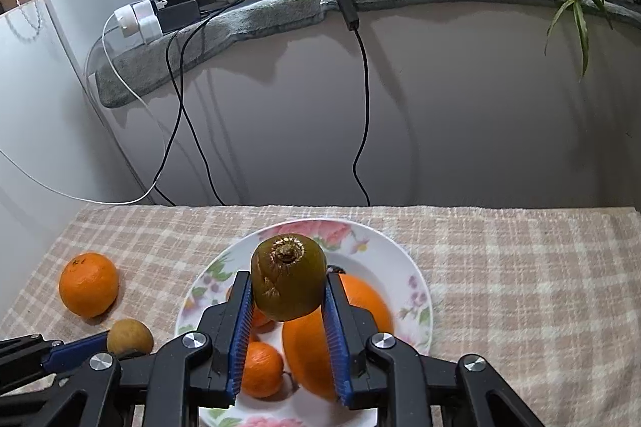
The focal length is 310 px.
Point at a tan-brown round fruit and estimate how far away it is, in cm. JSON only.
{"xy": [128, 336], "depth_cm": 13.9}
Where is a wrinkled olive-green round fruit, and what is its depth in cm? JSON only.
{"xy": [289, 263], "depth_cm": 10.5}
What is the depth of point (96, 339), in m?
0.143
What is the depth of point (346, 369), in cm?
7.1
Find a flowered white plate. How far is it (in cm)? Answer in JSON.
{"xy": [292, 424], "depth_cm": 14.6}
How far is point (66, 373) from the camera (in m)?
0.114
